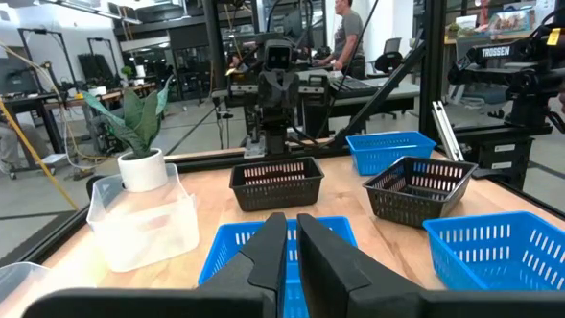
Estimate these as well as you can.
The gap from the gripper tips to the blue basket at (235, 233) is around 279 mm.
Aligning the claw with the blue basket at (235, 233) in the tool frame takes 42 mm to the left and 141 mm down.
